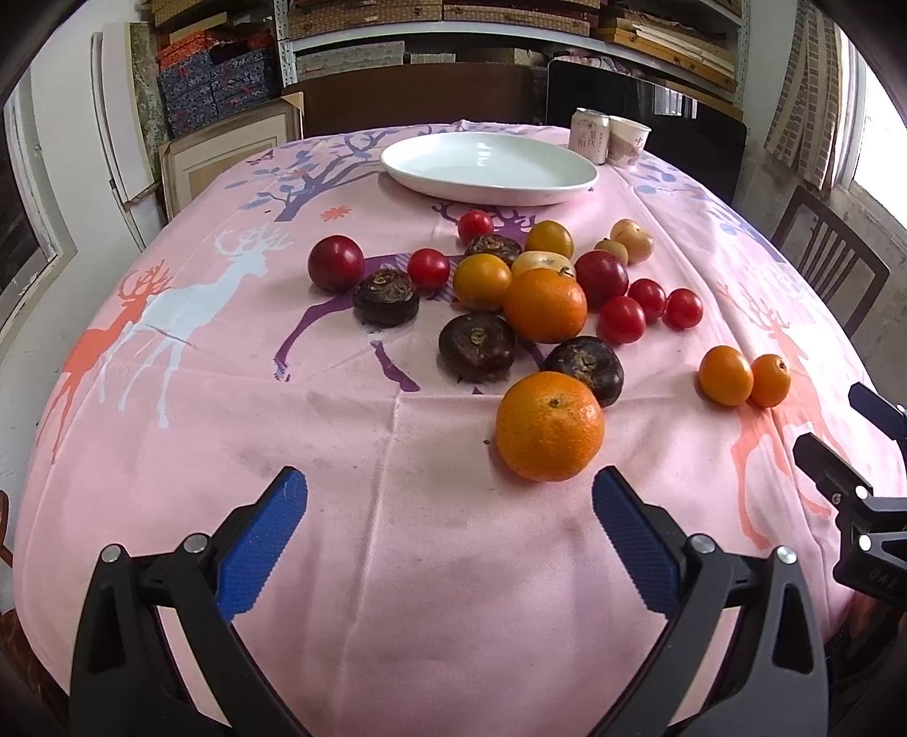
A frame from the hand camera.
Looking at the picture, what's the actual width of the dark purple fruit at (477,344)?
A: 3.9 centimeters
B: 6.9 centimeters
A
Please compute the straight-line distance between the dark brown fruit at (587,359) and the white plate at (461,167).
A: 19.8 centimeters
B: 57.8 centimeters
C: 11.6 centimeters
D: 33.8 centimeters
D
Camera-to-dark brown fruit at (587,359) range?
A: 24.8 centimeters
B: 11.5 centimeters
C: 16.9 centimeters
C
